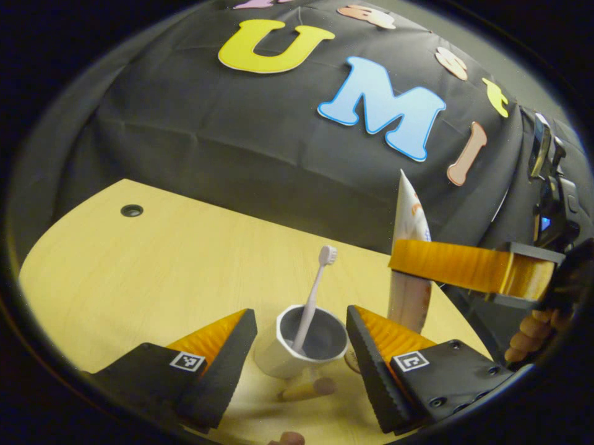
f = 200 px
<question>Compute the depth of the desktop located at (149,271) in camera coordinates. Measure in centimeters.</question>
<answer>26.1 centimeters.</answer>
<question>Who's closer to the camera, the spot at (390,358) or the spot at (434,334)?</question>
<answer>The spot at (390,358).</answer>
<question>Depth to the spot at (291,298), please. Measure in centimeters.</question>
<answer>35.5 centimeters.</answer>
